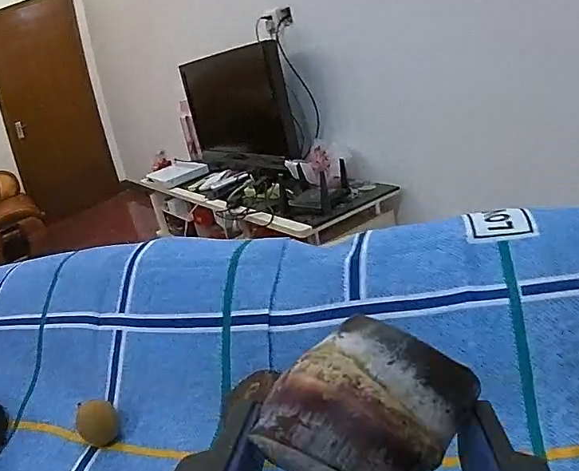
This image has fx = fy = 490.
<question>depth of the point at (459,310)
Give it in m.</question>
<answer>It's 0.22m away.</answer>
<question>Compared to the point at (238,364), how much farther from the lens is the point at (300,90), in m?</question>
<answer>I'd say 1.51m.</answer>
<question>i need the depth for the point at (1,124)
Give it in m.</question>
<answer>That's 3.73m.</answer>
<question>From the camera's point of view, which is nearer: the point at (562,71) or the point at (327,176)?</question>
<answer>That's the point at (562,71).</answer>
